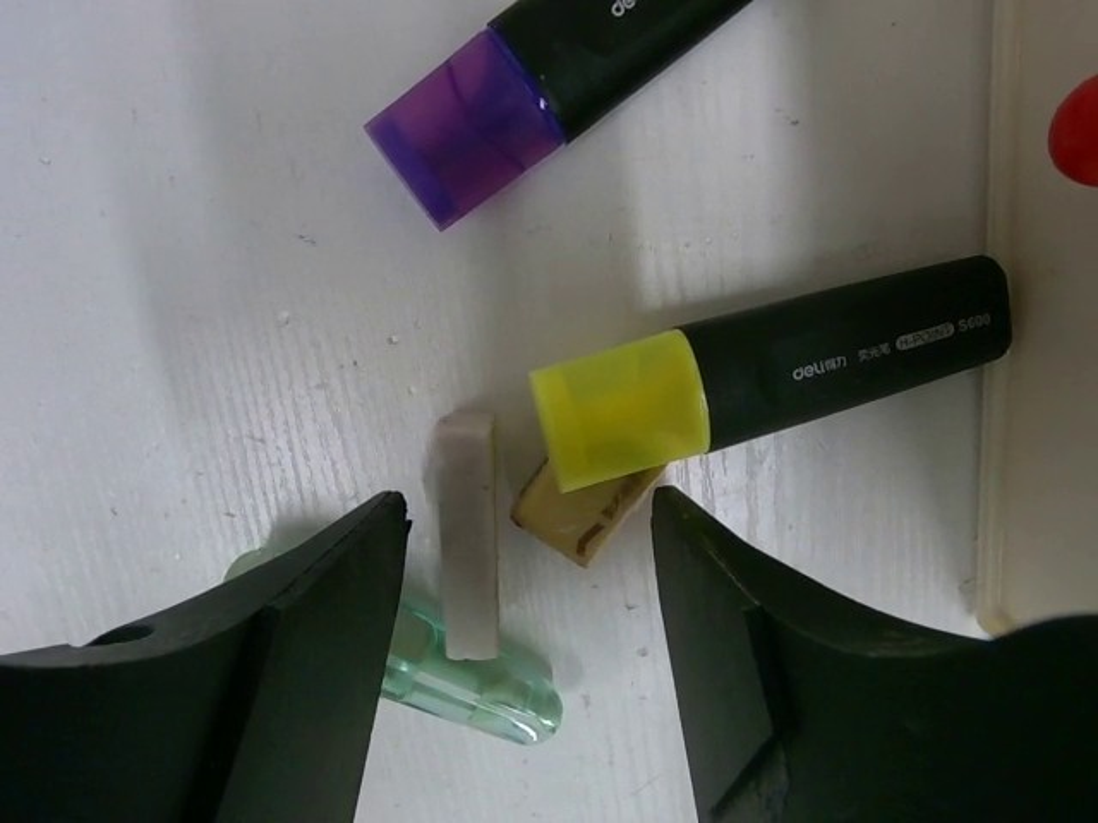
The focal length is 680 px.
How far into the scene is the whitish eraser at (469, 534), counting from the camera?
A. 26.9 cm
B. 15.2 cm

B

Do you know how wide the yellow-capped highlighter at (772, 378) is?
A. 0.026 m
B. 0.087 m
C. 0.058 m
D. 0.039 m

A

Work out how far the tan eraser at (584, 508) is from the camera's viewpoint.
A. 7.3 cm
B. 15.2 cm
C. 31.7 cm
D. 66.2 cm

B

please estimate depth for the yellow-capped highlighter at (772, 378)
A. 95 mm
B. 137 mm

B

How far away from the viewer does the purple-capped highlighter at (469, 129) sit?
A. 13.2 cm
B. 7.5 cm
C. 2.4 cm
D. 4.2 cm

A

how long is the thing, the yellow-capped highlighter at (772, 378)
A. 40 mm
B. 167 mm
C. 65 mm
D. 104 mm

D

